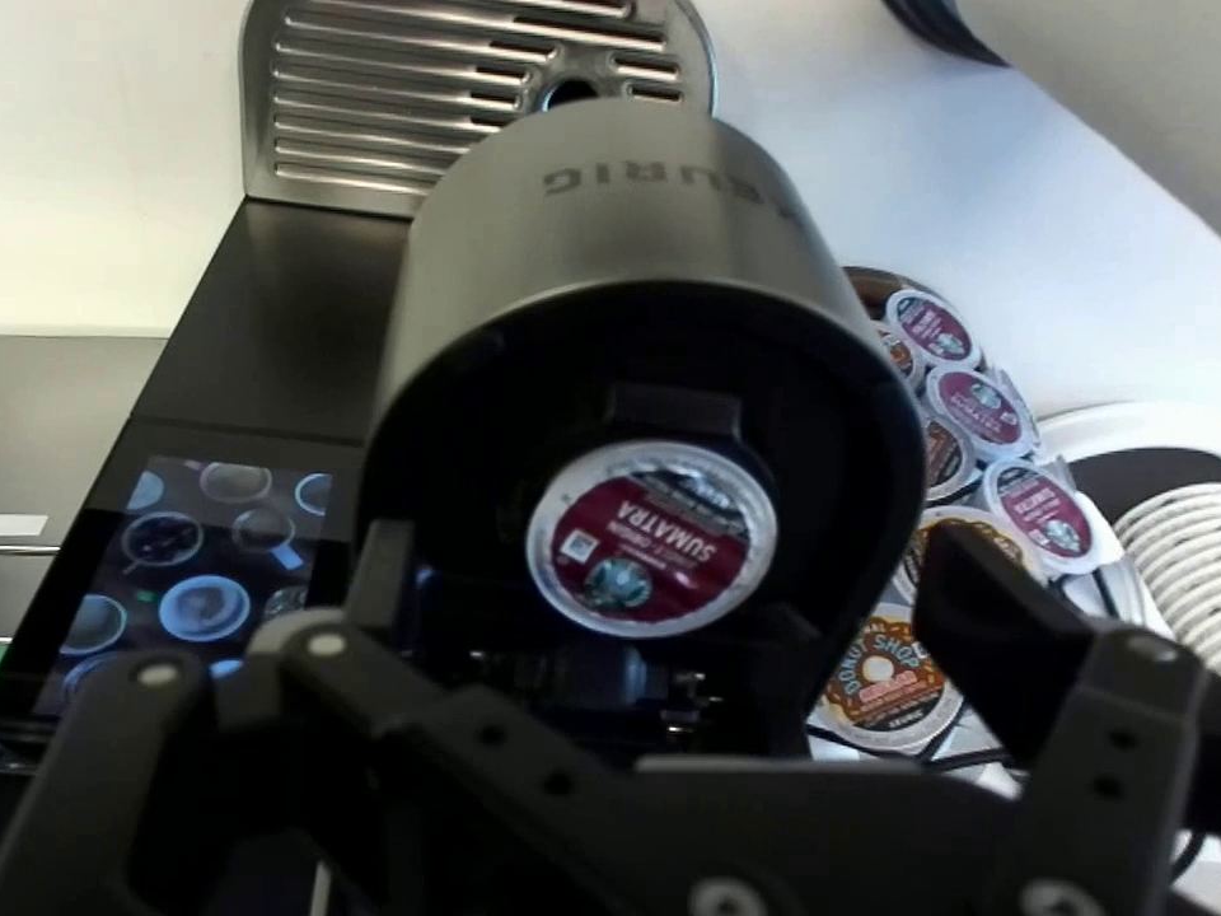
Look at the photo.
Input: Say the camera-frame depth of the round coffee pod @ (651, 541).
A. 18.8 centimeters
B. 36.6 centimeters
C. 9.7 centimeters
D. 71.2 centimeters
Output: A
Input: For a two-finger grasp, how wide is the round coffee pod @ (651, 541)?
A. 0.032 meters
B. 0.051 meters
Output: B
